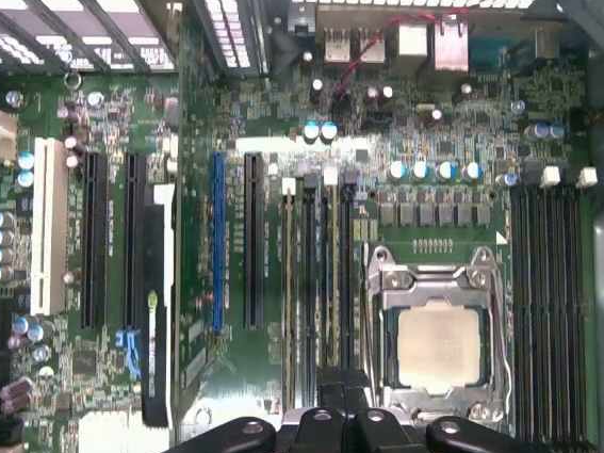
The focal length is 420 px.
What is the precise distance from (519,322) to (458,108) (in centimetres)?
12.1

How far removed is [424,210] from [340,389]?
116 millimetres

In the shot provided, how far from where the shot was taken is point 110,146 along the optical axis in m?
0.224

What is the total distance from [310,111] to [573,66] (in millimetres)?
153

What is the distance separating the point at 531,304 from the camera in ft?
0.733

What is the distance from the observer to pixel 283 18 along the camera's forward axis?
0.203 m

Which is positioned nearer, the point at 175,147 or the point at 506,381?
the point at 175,147

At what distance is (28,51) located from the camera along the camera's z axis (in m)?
0.201

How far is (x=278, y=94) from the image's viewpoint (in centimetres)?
22.8

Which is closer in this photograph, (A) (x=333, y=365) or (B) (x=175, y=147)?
(B) (x=175, y=147)

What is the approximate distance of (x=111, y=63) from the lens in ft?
0.703

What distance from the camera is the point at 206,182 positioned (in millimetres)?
193

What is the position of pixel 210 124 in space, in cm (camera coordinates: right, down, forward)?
(-4.4, -4.9, 20.3)

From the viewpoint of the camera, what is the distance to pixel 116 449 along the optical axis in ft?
0.680

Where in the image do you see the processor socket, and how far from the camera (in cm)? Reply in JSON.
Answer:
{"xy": [438, 350], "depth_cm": 21.6}

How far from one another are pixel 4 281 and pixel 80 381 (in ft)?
0.207

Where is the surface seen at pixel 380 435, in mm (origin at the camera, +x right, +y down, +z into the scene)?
(19, 50, 101)

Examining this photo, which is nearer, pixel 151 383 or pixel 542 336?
pixel 151 383
